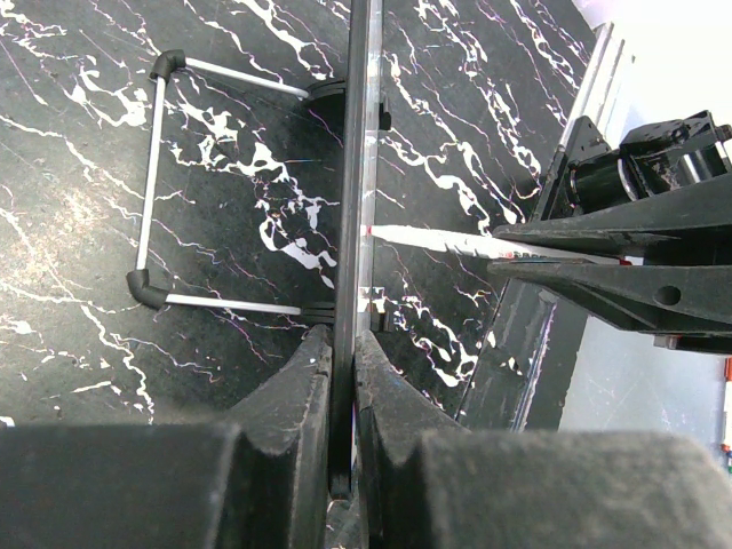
The point at <493, 181> appears at a camera distance of 47.6 cm.
Subtracting the depth of the point at <84, 367> from that of the point at <515, 201> gives 24.2 cm.
From where the picture was taken, the point at <644, 288> is about 19.8 cm away.
Between the point at <562, 381> and the point at <73, 224>, the object deeper in the scene is the point at <562, 381>.
The segment joining the point at <515, 201> and the point at <493, 181> has a length of 3.4 cm.
The camera is separated from the point at <404, 149> by 41.0 cm.
The segment joining the point at <562, 381> and the point at <644, 288> has a length of 31.4 cm.
Measured point to point, the point at <404, 149> and the point at <84, 367> are 28.4 cm apart.
